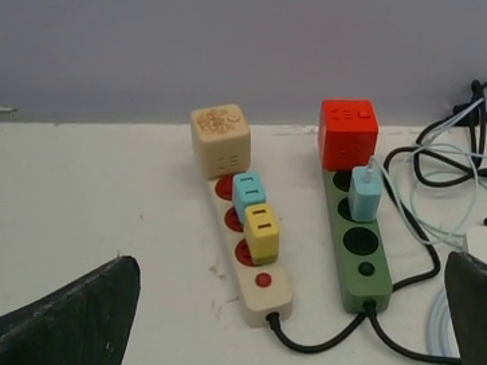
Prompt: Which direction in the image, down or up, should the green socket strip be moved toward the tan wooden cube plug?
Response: up

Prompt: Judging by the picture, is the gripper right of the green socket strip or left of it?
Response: left

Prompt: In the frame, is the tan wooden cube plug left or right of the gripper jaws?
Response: left

